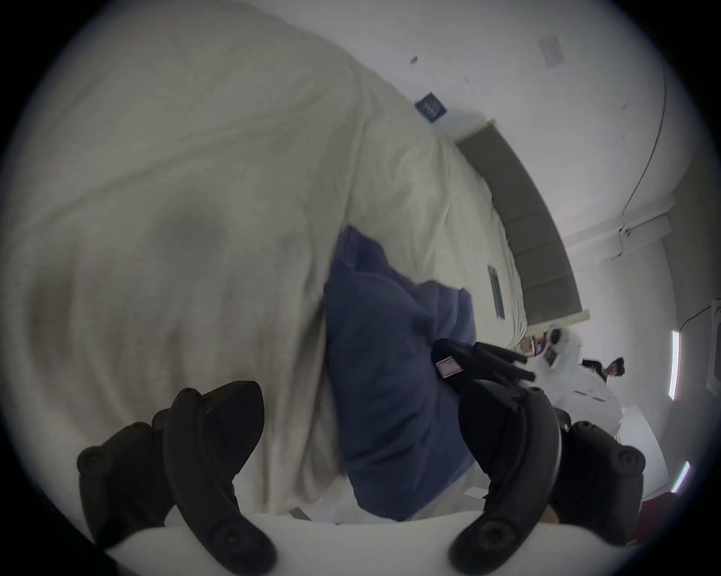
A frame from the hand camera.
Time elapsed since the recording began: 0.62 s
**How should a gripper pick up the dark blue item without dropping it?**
Pinch a thick fold of it firmly and lift slowly so it doesn't slip.

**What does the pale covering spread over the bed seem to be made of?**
It seems to be made of soft woven fabric.

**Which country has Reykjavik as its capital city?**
Reykjavik is the capital of Iceland.

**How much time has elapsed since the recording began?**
0.62 seconds have elapsed since the recording began.

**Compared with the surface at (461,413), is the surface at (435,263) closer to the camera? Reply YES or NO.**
NO

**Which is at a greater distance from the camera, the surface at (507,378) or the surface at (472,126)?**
the surface at (472,126)

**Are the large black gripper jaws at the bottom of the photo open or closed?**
They are open.

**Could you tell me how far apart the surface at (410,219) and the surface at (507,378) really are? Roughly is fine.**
~21 cm

